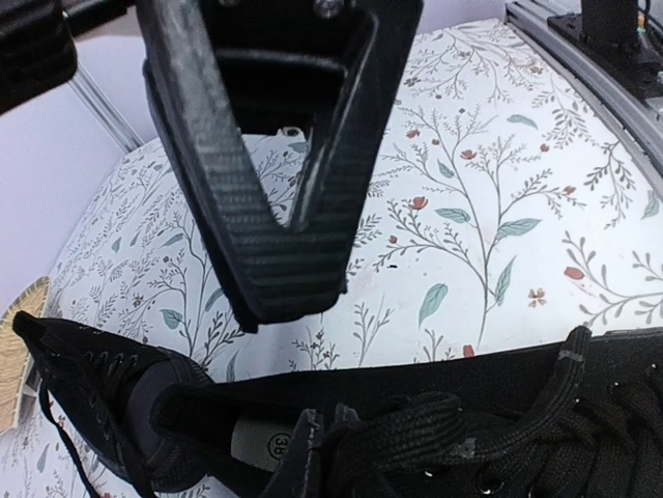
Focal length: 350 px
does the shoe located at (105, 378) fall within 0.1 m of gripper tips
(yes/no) No.
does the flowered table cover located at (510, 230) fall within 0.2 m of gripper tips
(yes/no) Yes.
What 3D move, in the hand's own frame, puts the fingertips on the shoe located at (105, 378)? 0.133 m to the left / 0.058 m down / 0.057 m forward.
